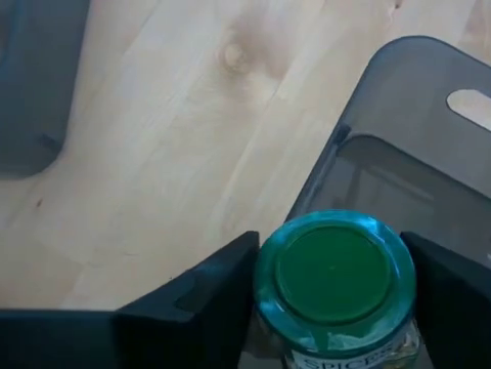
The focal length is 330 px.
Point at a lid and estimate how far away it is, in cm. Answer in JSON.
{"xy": [266, 297], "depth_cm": 8.1}
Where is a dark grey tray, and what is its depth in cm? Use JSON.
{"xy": [471, 185], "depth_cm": 21.2}
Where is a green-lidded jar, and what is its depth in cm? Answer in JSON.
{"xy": [332, 277], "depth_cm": 8.1}
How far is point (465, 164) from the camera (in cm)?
21.4
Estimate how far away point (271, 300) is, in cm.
8.1
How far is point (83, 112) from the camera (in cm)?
19.5
